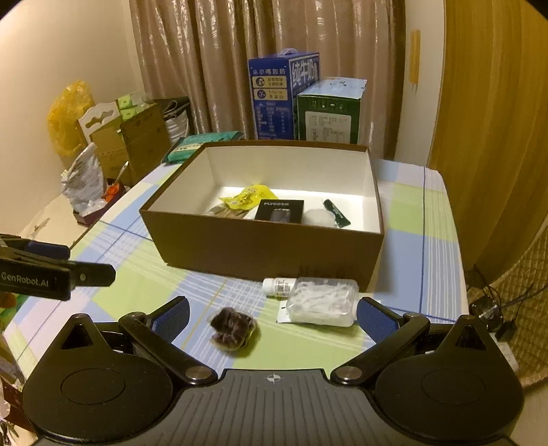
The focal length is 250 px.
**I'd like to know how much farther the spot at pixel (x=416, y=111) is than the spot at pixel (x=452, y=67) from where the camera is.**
13.4 inches

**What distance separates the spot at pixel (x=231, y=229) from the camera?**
12.2 inches

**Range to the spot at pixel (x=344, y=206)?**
18.8 inches

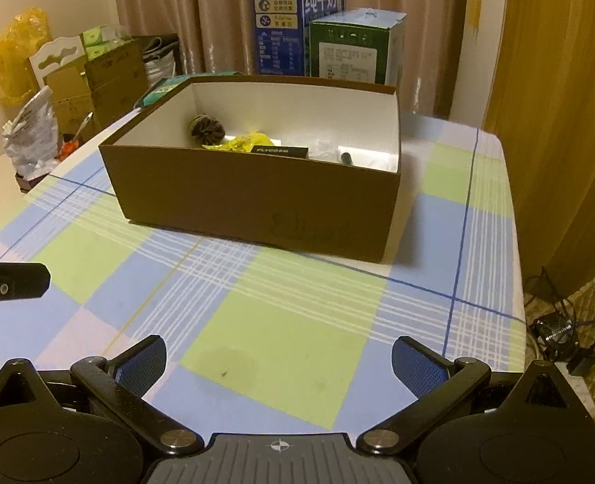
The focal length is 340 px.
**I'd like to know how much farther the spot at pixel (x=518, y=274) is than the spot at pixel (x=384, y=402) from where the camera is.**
3.6 inches

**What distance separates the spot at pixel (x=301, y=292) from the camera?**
13.4 inches

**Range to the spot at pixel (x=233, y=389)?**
10.4 inches

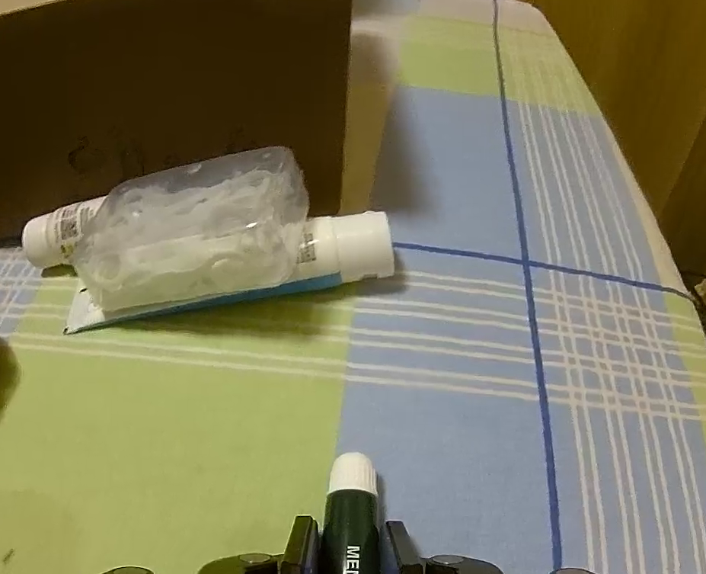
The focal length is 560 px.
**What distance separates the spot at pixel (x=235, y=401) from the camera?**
7.5 inches

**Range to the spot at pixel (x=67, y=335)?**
8.3 inches

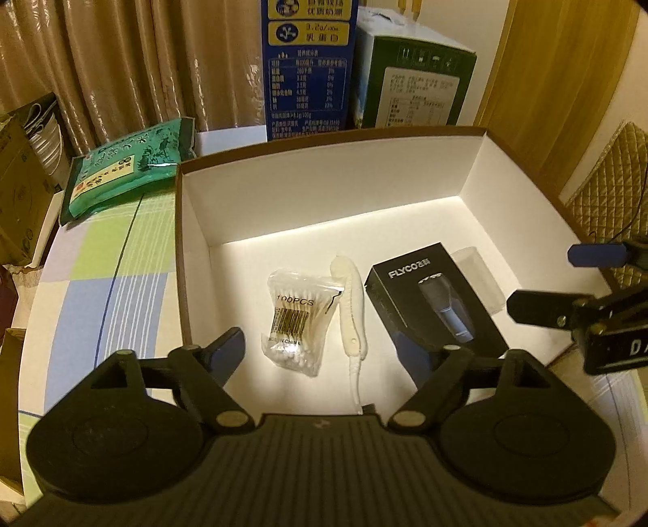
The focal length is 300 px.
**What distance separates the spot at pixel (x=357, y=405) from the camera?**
8.8 inches

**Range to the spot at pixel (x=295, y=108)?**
11.4 inches

